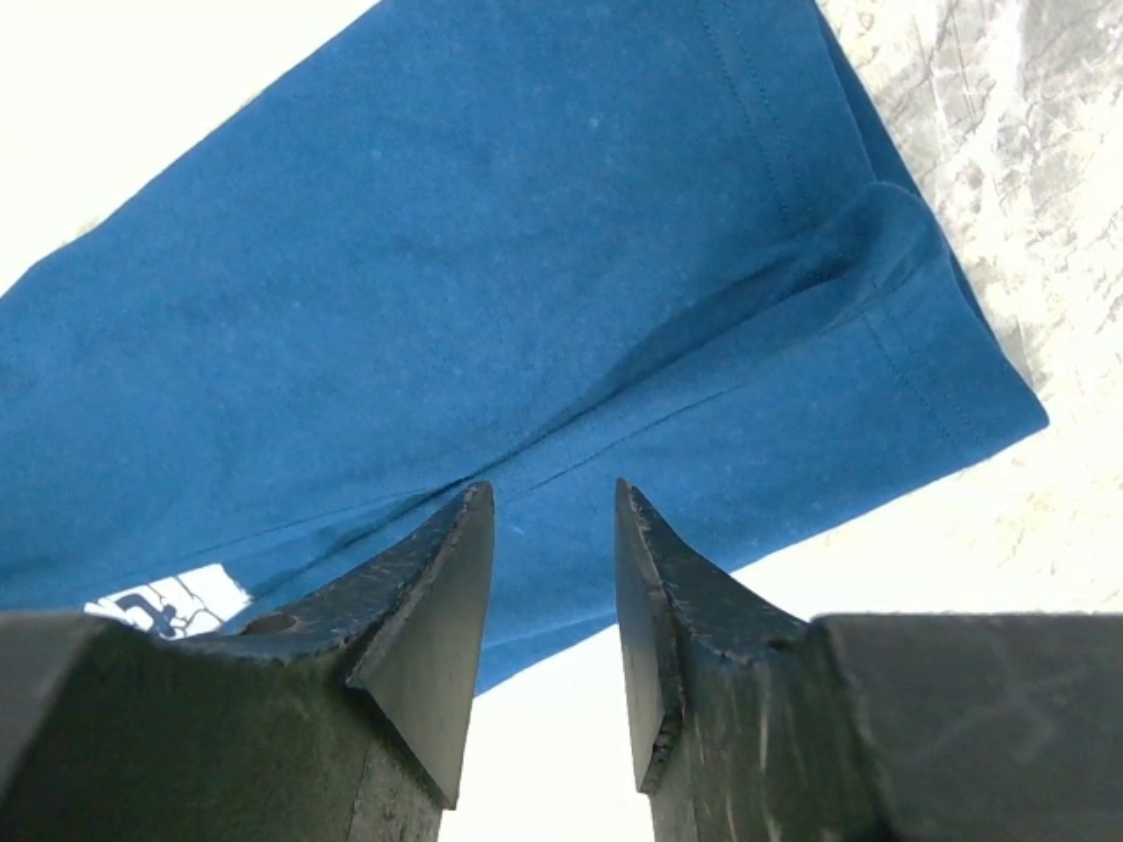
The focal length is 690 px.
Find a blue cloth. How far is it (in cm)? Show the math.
Position in the image: (548, 249)
Edges: (313, 57), (580, 636)
Size in the image = √((580 − 313)² + (636 − 57)²) = 638 px
Actual size ≈ 20.6 cm
Depth = focal length × actual size ÷ size in the image = 690 × 20.6 ÷ 638 = 22.3 cm
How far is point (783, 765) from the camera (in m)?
0.042
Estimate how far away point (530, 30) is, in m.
0.187
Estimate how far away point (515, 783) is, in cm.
28.9
